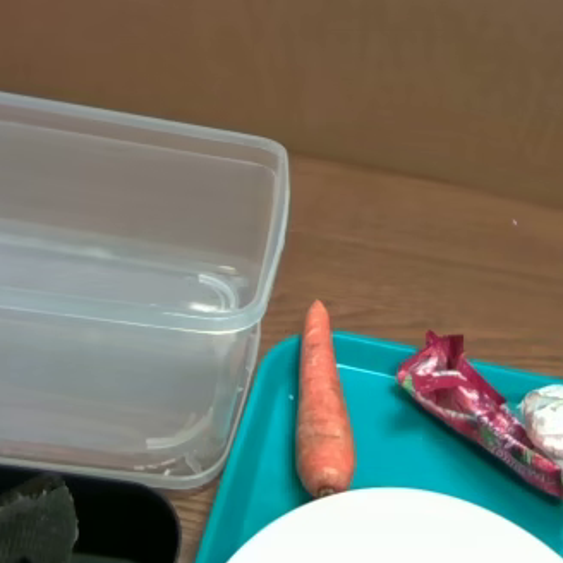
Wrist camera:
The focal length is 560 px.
Q: What is the remaining forward travel for the fingers to reach the carrot seen at (x=326, y=441)?
A: 14.2 cm
Q: From the jaws, how far left or right is the carrot seen at (x=326, y=441)?
A: 0.7 cm left
